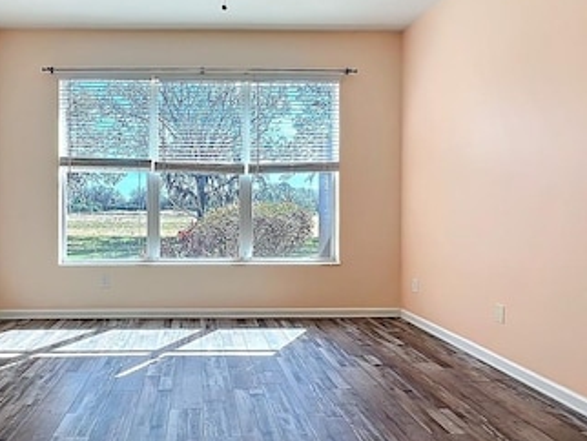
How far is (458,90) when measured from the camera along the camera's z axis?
431 cm

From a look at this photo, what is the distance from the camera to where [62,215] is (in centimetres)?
478

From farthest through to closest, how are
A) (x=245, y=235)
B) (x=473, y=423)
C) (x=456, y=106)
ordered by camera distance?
1. (x=245, y=235)
2. (x=456, y=106)
3. (x=473, y=423)

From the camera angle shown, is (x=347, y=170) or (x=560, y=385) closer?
(x=560, y=385)

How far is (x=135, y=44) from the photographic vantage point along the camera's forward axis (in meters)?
4.80

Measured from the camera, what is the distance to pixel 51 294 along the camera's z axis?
473 cm

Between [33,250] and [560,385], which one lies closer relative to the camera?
[560,385]

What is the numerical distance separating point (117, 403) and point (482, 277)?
8.59 feet

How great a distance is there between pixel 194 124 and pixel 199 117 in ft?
0.29

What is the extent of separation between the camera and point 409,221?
5.21 m

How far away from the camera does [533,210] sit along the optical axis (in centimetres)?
344

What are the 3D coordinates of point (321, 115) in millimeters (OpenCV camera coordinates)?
(242, -1024, 5240)

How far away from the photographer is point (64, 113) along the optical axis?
186 inches

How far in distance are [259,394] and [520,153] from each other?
85.8 inches

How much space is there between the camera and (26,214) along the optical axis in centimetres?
467

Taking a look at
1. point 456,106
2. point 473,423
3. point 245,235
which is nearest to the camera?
point 473,423

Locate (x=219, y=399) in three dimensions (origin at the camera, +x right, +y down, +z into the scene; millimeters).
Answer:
(-419, 984, 2902)

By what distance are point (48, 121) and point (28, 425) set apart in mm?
3135

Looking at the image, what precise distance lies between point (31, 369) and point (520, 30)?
149 inches

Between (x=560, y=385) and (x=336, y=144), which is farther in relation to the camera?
(x=336, y=144)

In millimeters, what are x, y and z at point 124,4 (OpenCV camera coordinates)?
(-1393, -1781, 4153)

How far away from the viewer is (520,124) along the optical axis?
356 centimetres

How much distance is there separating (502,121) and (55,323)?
3928 mm
